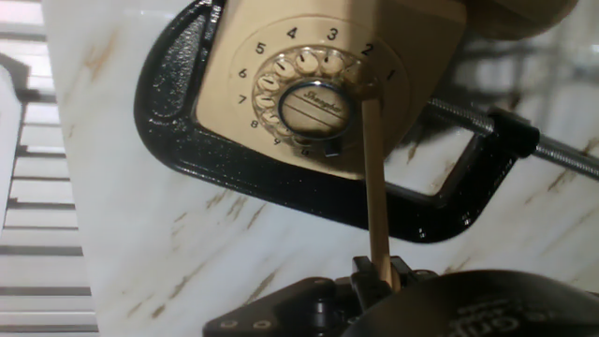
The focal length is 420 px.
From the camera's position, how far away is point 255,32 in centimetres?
22.8

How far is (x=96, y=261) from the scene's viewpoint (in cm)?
38.0

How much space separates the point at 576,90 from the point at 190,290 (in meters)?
0.378

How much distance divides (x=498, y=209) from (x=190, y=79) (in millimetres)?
289

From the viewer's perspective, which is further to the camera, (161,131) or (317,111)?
(161,131)

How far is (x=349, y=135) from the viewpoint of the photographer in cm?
26.8

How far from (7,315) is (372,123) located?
1.333 feet

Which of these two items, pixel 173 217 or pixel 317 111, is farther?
pixel 173 217

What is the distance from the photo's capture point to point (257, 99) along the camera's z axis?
0.853 feet

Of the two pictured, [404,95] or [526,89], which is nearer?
[404,95]

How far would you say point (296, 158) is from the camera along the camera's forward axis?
303 millimetres

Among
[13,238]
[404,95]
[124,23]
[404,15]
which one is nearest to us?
[404,15]

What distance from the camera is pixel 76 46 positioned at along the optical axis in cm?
30.6

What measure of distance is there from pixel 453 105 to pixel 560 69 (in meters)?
0.095

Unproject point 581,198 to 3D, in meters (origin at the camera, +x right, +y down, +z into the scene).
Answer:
(0.252, 0.026, 0.388)

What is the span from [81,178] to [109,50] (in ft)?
0.358

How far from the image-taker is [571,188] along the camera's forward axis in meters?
0.382

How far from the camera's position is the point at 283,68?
239 millimetres

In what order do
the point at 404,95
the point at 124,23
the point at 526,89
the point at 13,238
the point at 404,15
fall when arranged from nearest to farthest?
the point at 404,15 < the point at 404,95 < the point at 124,23 < the point at 526,89 < the point at 13,238

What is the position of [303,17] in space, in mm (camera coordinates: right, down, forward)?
(-1, -78, 217)

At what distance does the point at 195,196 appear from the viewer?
1.179 feet

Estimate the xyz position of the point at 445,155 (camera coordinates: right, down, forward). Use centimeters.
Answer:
(11.9, -1.2, 36.1)

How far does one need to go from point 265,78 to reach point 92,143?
0.571 ft
